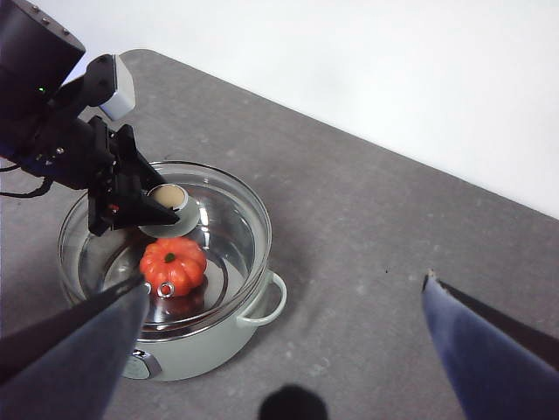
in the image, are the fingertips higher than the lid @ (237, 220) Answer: No.
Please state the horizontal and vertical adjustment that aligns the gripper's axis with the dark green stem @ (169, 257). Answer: The in-plane displacement from the gripper axis to the dark green stem @ (169, 257) amounts to 5.5 inches to the left and 6.1 inches down.
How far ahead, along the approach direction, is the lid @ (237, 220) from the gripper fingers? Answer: Moving straight along its axis, the tool tip reaches the level of the lid @ (237, 220) after 14.9 inches.
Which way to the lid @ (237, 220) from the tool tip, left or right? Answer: To center on the lid @ (237, 220), the arm must translate left.
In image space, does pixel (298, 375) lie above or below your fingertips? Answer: Pixel (298, 375) appears below the fingertips in the image.
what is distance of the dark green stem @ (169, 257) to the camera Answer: The dark green stem @ (169, 257) appears at a camera distance of 18.7 inches.
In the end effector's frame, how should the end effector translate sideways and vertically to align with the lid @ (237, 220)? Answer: In the gripper's frame, pointing the fingers straight at the lid @ (237, 220) calls for a shift of 2.6 inches to the left and 5.4 inches down.
